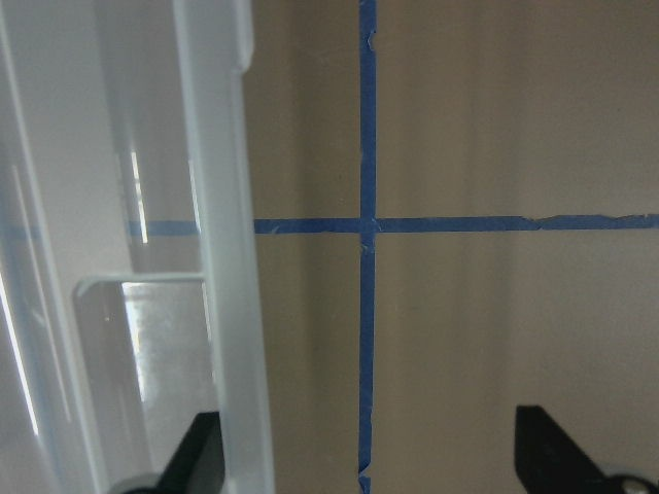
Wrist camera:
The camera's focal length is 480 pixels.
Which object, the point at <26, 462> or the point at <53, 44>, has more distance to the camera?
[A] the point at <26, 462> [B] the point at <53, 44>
A

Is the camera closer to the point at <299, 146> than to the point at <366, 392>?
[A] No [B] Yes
B

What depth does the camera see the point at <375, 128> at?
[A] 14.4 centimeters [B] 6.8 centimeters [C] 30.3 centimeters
C

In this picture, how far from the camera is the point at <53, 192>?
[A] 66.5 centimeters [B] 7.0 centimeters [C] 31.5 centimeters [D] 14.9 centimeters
C

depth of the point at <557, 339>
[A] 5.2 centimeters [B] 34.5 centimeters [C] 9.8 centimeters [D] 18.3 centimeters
B

